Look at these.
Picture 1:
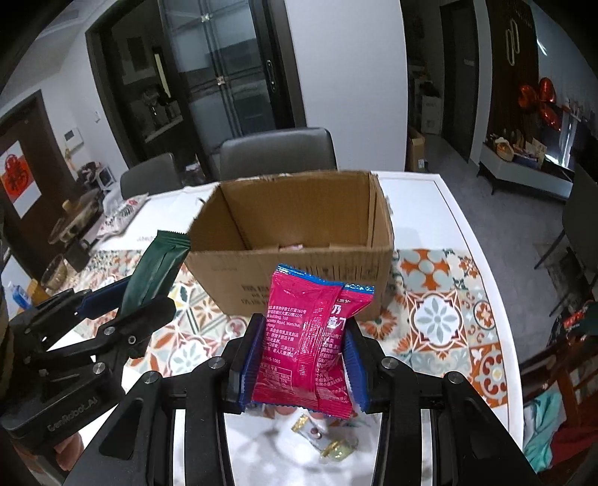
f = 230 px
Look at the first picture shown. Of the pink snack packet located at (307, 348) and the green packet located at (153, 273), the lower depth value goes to the pink snack packet.
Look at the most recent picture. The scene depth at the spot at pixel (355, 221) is 35.4 centimeters.
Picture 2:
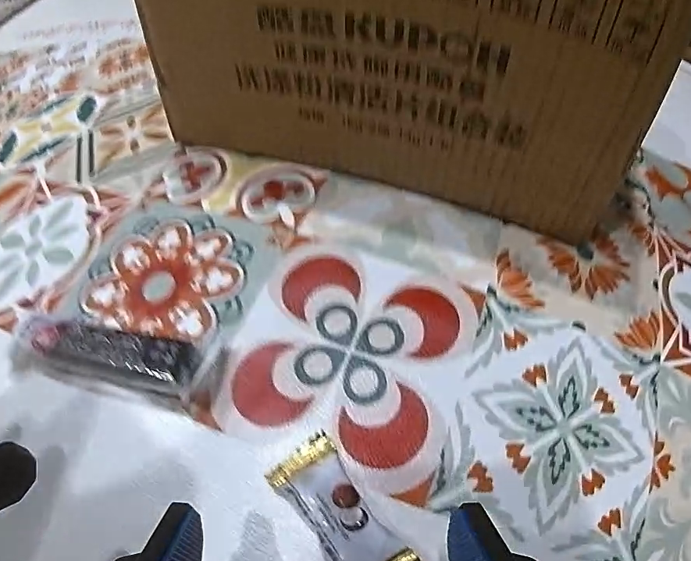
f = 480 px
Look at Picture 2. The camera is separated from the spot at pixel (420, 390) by 18.0 centimeters.
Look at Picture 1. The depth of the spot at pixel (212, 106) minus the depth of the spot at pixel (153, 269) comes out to 109.0 centimeters.
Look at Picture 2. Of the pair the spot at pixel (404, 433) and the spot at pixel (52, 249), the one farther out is the spot at pixel (52, 249).
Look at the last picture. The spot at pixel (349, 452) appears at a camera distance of 16.5 centimeters.
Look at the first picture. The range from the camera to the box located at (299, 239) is 39.8 centimeters.
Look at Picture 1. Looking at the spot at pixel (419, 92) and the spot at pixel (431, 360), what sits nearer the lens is the spot at pixel (431, 360).
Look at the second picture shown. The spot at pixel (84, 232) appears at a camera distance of 23.1 centimeters.
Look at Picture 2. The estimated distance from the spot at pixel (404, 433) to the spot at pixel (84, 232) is 19.3 centimeters.
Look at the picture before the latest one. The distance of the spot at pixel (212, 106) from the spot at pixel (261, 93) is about 36.8 centimeters.
